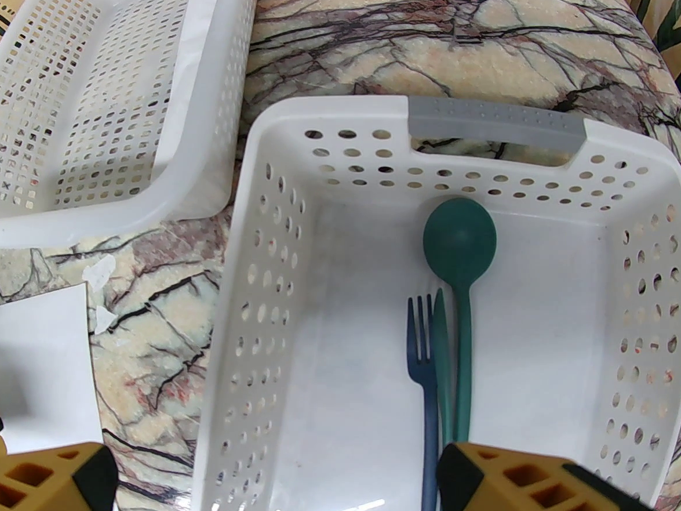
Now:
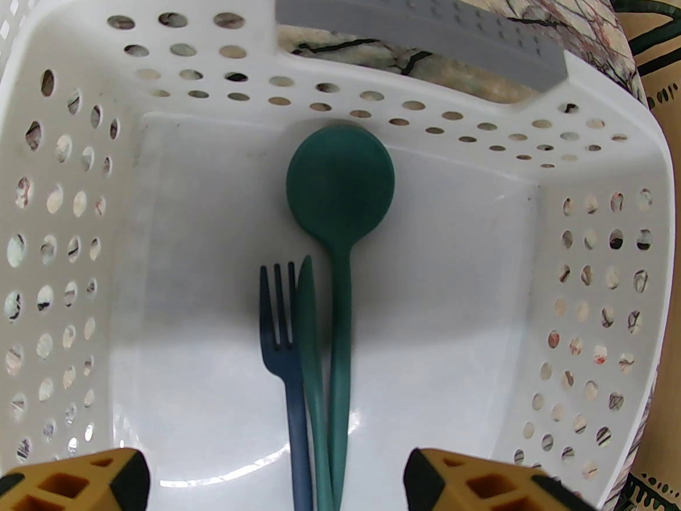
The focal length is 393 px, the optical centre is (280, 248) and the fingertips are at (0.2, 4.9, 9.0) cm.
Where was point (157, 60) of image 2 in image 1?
[334, 159]
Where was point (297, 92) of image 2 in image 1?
[425, 177]
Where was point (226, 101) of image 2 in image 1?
[378, 186]
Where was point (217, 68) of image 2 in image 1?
[373, 164]
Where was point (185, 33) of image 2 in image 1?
[354, 142]
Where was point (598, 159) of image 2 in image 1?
[636, 193]
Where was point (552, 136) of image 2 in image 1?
[596, 182]
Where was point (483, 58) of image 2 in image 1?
[530, 139]
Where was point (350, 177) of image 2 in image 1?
[466, 235]
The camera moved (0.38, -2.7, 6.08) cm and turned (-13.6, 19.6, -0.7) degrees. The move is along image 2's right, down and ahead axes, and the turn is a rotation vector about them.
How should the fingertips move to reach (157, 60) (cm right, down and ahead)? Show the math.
In image 1: (334, 159)
Lens distortion: too large to triangulate
Estimated depth ≈ 10.4 cm
Right of the camera ≈ -3.8 cm
Down from the camera ≈ -5.7 cm
Offset = (right, down, depth) - fingertips = (-3.8, -5.7, 10.4) - (0.2, 4.9, 9.0) = (-4.0, -10.6, 1.4) cm
Between the fingers? no
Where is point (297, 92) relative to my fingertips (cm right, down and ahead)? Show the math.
In image 1: (425, 177)
Lens distortion: small
Corrected for the turn = (425, 177) rotated by (13.6, -19.6, 0.7) degrees = (290, 83)
Parallax in y = 83 - 92 = -9 px, too small to triangulate
Estimated depth ≈ 12.2 cm
Right of the camera ≈ 0.5 cm
Down from the camera ≈ -5.2 cm
Offset = (right, down, depth) - fingertips = (0.5, -5.2, 12.2) - (0.2, 4.9, 9.0) = (0.3, -10.1, 3.2) cm
Between the fingers? no
